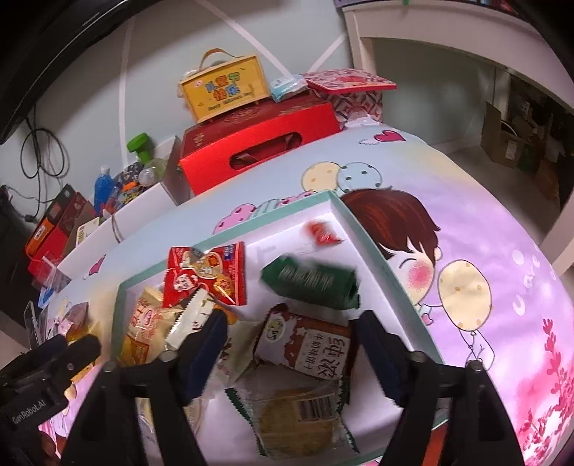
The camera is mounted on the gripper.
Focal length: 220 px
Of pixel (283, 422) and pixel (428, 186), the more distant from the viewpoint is pixel (428, 186).
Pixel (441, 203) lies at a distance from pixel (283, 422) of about 25.5 centimeters.
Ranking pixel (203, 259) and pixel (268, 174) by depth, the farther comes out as pixel (268, 174).
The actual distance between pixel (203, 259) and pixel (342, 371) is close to 15.4 centimeters.
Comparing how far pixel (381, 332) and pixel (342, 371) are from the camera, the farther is pixel (342, 371).
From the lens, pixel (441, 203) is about 20.2 centimeters away.
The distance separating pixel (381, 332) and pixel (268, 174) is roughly 29.3 centimeters.
